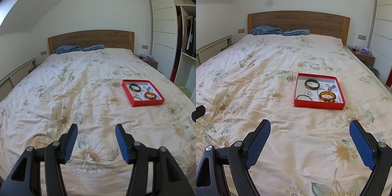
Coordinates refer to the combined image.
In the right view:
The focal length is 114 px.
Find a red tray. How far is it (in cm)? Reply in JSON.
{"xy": [319, 106], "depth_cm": 44.4}
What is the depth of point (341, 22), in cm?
169.4
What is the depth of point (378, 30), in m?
1.53
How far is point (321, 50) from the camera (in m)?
1.16
